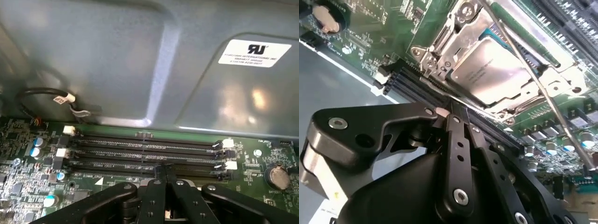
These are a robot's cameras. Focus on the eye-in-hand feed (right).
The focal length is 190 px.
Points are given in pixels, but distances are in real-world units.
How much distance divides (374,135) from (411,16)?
0.08 metres

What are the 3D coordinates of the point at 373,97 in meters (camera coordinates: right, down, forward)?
(-0.070, -0.013, 0.173)

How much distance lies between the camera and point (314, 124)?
6.4 cm

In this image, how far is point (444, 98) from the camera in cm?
16.2

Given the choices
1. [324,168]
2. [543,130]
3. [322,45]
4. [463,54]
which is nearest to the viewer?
[324,168]

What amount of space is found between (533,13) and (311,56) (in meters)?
0.17

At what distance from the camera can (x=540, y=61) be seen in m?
0.10

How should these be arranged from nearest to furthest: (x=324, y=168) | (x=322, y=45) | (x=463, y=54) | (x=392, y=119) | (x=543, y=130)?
1. (x=324, y=168)
2. (x=392, y=119)
3. (x=463, y=54)
4. (x=543, y=130)
5. (x=322, y=45)

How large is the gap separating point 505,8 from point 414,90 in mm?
99

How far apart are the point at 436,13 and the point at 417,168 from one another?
87 mm

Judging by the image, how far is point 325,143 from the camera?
0.209ft

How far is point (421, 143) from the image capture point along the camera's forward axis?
0.353 ft

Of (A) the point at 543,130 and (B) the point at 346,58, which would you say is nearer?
(A) the point at 543,130

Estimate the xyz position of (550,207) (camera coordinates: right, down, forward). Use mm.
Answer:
(45, 43, 81)

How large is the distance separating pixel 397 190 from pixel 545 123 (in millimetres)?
125

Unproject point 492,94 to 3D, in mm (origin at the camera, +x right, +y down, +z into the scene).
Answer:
(32, -12, 132)

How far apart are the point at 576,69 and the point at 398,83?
0.13 m

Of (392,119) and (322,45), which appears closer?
(392,119)

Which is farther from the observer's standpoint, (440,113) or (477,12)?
(440,113)

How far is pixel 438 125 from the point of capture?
0.12 metres

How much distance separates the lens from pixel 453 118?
0.411 feet

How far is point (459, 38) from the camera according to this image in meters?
0.11

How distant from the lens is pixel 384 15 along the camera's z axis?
12.1 cm
